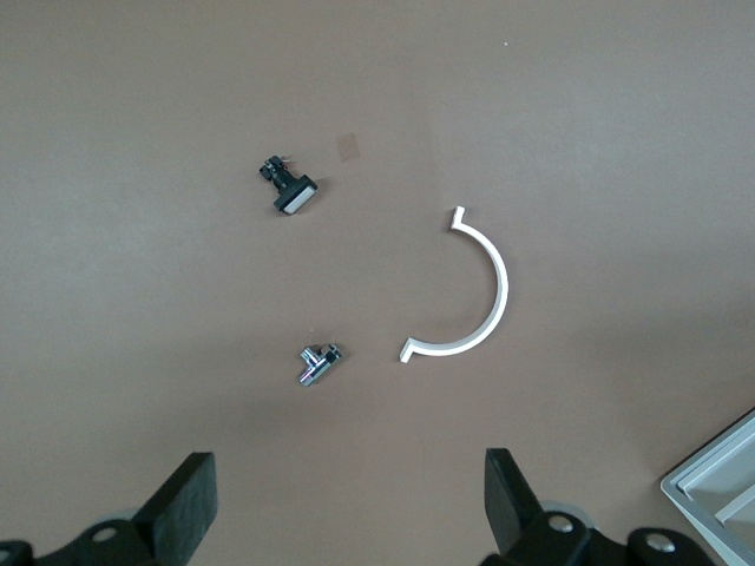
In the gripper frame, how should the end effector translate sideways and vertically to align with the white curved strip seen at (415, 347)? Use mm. Go 51 millimeters right and 41 millimeters down.
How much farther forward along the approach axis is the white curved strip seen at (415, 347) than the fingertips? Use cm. Estimated 37.7 centimeters.
